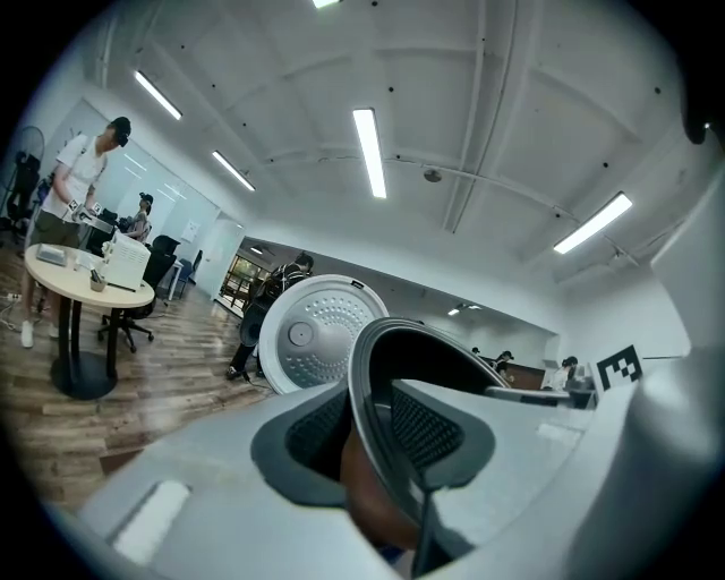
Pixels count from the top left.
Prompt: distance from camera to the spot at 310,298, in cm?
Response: around 29.8 centimetres

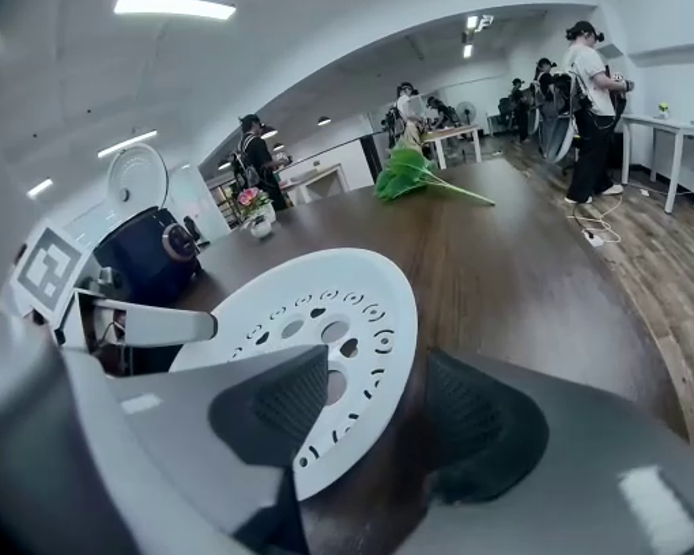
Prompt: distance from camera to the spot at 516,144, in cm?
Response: around 306.4 centimetres

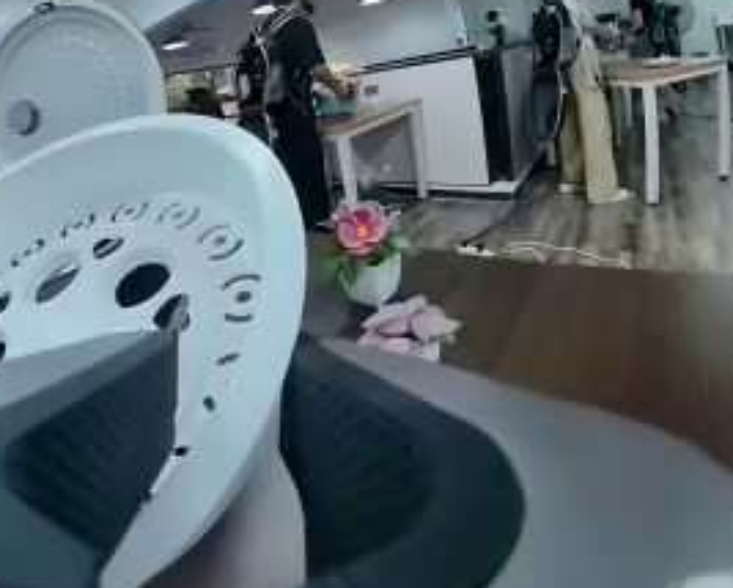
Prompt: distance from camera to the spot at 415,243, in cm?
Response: around 241.4 centimetres

